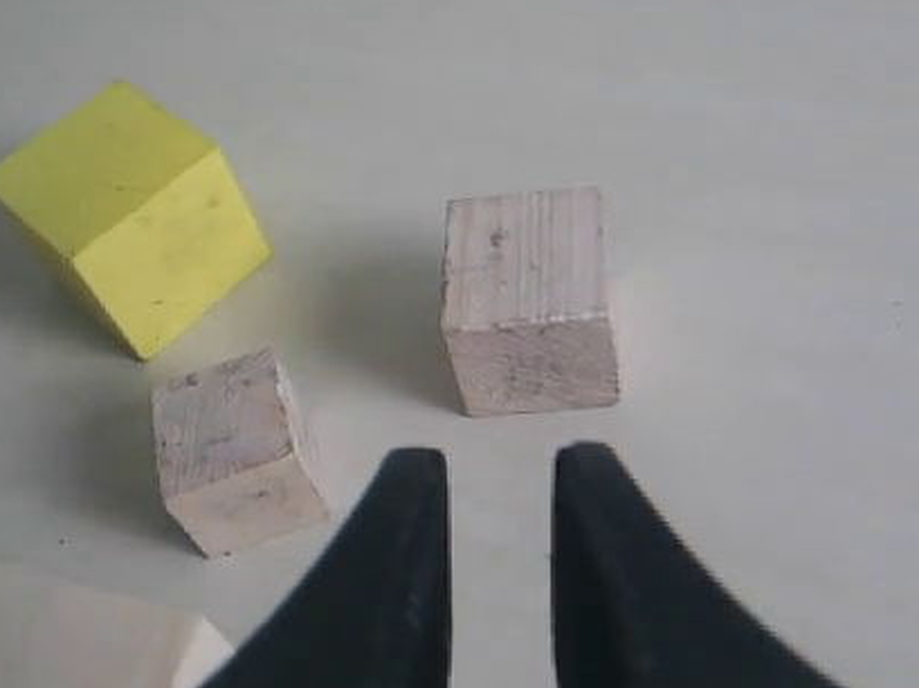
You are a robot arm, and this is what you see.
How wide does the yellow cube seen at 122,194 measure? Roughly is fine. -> roughly 0.08 metres
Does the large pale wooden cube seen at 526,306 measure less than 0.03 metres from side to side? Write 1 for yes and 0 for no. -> 0
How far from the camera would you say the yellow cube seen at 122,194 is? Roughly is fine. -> roughly 0.37 metres
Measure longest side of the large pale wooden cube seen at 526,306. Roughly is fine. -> roughly 0.07 metres
